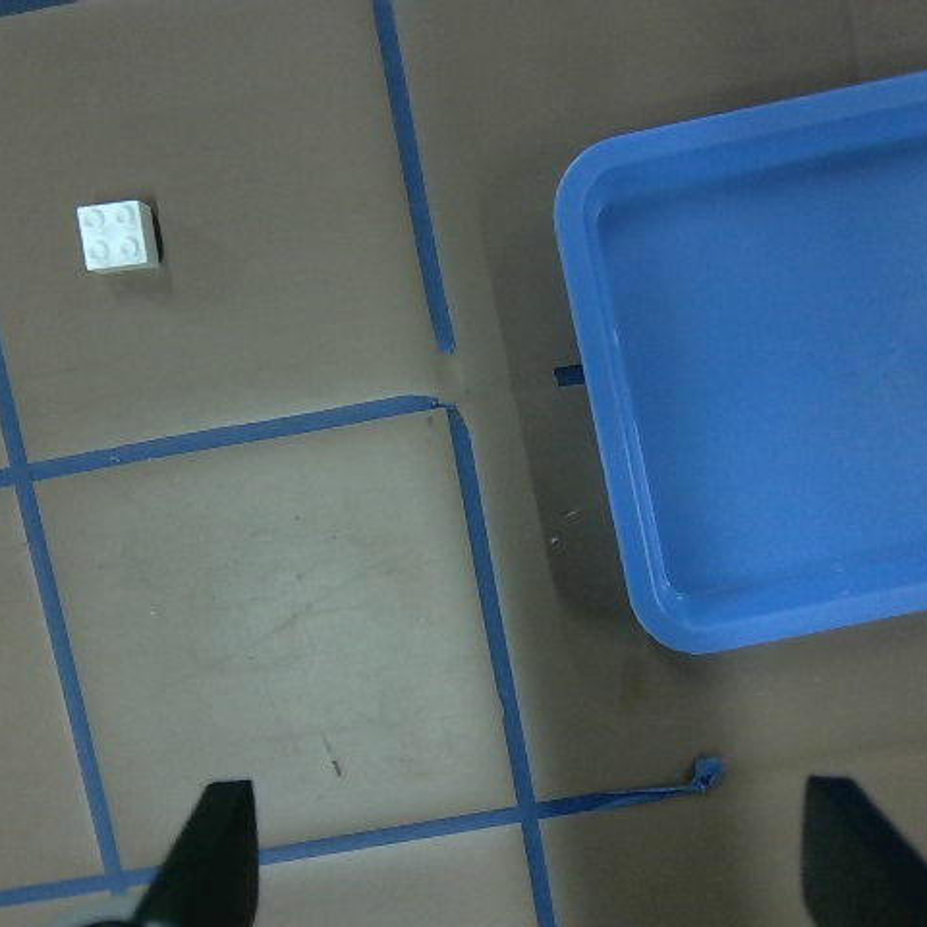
Tell me the along-axis distance from the gripper's tips to the block @ (118, 230). In meters, please. Digits only. 0.293
Quick one: lateral offset from the jaws to the block @ (118, 230)? In meters, please. Digits only. Positive means right. -0.182
